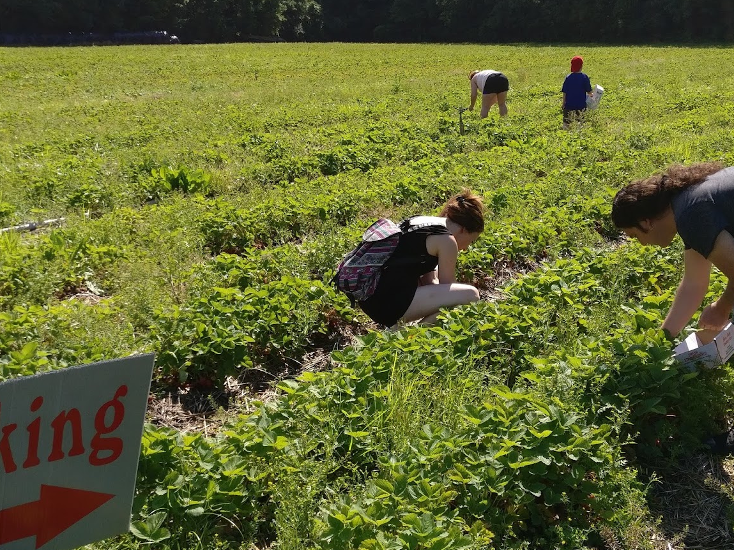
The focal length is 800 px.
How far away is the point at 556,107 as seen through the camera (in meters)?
16.7

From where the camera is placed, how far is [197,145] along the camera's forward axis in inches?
528

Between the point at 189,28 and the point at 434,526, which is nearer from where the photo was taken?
the point at 434,526

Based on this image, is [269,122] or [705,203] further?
[269,122]

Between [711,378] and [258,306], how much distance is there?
3.10 metres

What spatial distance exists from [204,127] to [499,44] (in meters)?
37.7

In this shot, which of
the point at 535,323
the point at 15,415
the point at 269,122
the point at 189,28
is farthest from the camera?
the point at 189,28

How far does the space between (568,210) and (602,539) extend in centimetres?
503

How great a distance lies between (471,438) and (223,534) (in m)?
1.21

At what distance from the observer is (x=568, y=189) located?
9.19 metres

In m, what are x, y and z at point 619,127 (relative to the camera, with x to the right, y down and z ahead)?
(4.46, -2.60, 13.77)

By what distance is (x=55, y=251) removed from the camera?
7.71 m

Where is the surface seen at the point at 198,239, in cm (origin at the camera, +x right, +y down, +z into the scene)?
(-164, -36, 816)

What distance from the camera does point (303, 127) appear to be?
1568cm

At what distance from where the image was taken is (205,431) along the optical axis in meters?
4.97

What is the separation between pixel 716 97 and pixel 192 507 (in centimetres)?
1735

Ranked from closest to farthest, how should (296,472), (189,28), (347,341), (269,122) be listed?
(296,472), (347,341), (269,122), (189,28)

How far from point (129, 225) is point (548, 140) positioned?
6.69 meters

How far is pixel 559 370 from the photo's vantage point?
14.2 ft

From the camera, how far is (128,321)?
6.13m

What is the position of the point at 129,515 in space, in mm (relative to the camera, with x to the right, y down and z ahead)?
(-782, 800, 2803)

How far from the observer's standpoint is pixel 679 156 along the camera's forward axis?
10317mm
